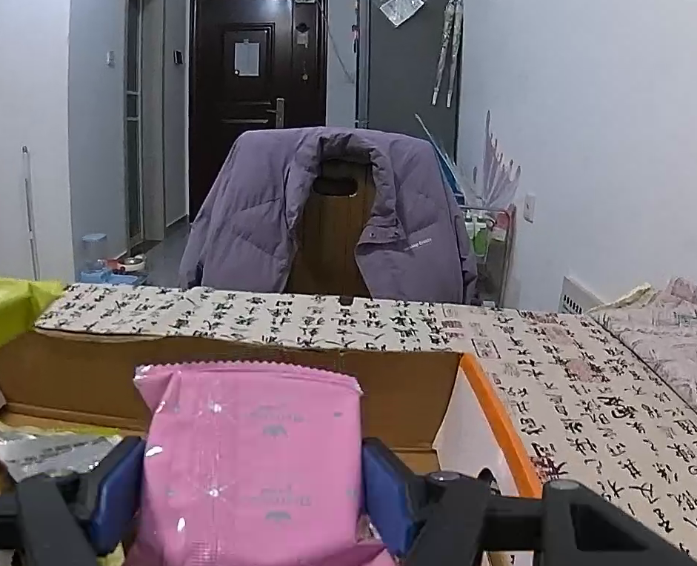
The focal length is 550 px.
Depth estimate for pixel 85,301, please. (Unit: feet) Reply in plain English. Roughly 1.8 feet from the viewpoint.
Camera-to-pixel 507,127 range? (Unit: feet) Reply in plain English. Somewhere near 6.8 feet.
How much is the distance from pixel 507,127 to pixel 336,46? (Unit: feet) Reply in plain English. Looks like 9.3 feet.
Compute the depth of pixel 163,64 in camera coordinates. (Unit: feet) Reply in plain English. That's 12.5 feet.
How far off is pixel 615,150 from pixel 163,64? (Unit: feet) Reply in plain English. Close to 11.6 feet.
